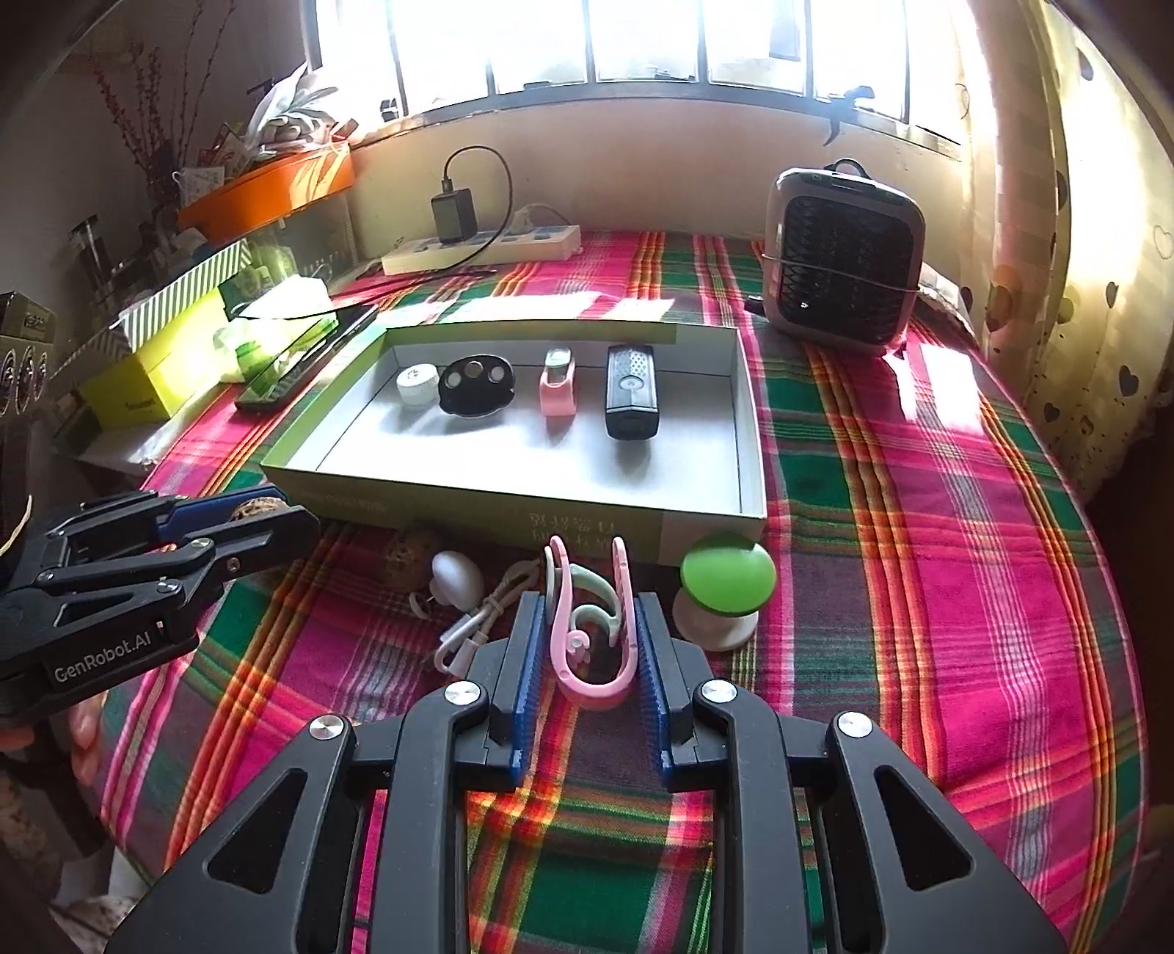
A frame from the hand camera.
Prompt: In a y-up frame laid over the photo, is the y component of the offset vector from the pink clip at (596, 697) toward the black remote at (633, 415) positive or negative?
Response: Positive.

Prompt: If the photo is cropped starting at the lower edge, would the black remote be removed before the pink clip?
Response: No.

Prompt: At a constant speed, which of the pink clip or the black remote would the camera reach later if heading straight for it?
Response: The black remote.

